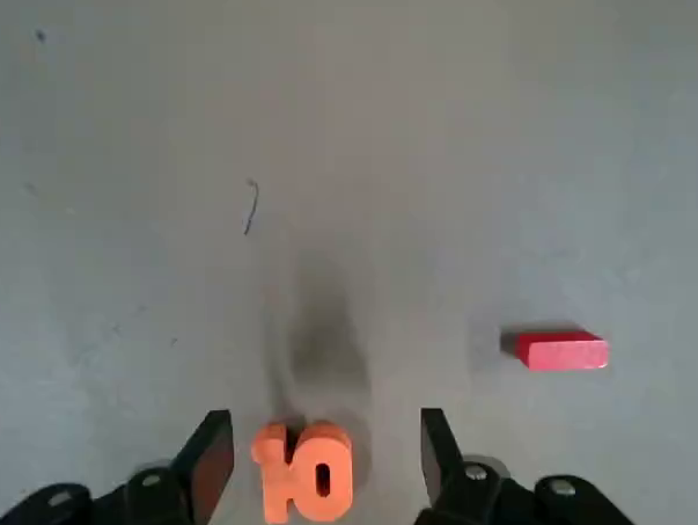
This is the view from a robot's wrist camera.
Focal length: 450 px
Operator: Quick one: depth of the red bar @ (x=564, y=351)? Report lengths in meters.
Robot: I'd say 0.172 meters.
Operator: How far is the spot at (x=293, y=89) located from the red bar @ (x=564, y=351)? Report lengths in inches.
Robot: 5.7 inches
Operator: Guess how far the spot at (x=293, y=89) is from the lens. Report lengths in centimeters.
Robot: Close to 17.0 centimeters.
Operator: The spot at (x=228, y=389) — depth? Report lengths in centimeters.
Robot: Maybe 18.3 centimeters.
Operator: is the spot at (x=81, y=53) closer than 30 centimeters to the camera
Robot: yes
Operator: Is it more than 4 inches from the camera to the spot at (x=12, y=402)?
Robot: yes
